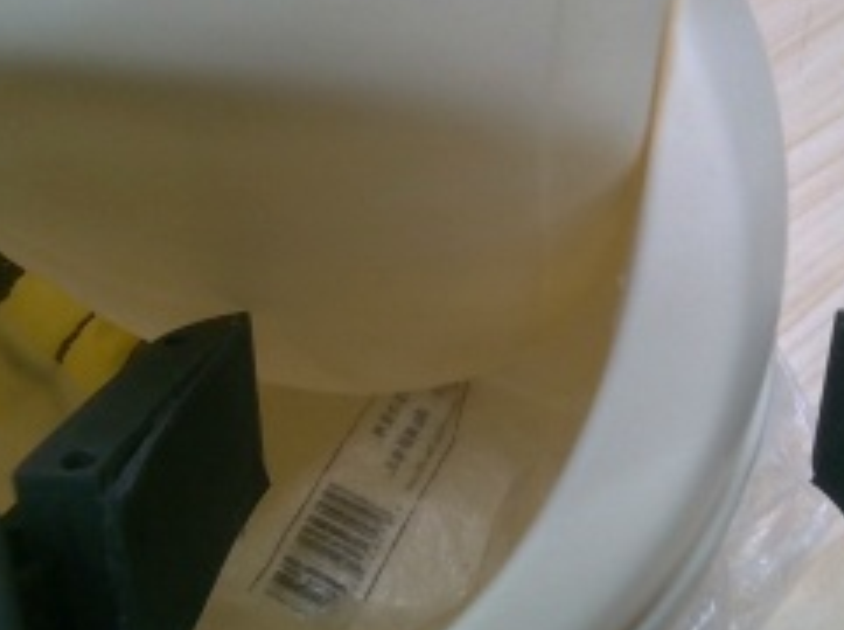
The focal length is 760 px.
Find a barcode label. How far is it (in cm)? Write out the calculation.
Pixel: (323, 565)
Edge pixels: (329, 468), (407, 516)
Size in pixels = √((407 - 329)² + (516 - 468)²) = 92 px
Real size ≈ 2.6 cm
Depth = focal length · real size / size in pixels = 760 · 2.6 / 92 = 21.5 cm
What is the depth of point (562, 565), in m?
0.062
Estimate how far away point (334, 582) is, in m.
0.203
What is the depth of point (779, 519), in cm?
21.6
